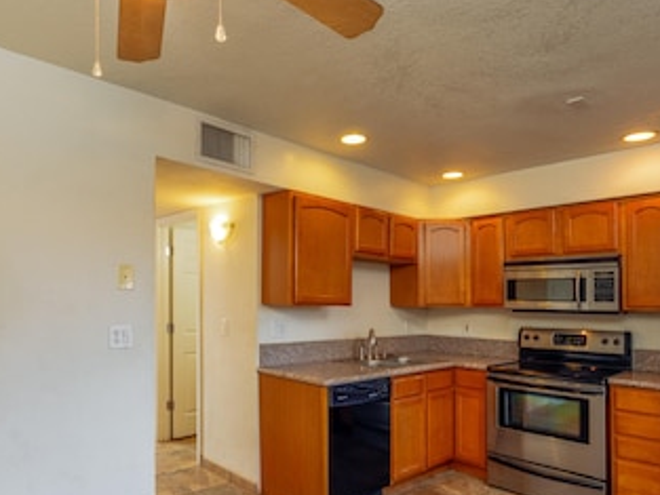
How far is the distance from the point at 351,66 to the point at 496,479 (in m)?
3.04

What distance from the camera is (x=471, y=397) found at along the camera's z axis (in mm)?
3786

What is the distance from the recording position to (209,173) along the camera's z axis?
2976 mm

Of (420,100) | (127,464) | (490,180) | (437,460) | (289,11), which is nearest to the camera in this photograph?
(289,11)

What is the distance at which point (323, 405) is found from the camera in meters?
2.85

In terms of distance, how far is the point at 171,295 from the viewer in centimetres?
465

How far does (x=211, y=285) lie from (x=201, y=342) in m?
0.50

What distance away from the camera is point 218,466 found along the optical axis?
3.59 metres

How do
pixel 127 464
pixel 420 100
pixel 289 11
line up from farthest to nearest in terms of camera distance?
pixel 420 100 > pixel 127 464 > pixel 289 11

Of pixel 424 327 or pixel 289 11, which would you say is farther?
pixel 424 327

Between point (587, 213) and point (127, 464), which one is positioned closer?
point (127, 464)

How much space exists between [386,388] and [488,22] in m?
2.22

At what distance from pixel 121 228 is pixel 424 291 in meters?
2.71

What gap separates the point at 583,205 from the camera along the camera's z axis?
3.77 metres

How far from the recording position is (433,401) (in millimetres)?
3674

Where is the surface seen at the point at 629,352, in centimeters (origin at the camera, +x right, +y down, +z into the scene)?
(222, 84, 369)

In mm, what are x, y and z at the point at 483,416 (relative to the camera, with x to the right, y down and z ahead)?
(1184, 1355, 3677)

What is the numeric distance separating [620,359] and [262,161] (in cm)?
301

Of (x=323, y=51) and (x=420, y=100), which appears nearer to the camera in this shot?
(x=323, y=51)

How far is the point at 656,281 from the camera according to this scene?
3.38m

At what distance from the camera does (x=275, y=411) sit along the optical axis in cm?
314

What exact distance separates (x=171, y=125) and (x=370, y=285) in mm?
2263

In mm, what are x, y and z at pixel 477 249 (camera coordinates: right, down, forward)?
(1246, 73, 4282)
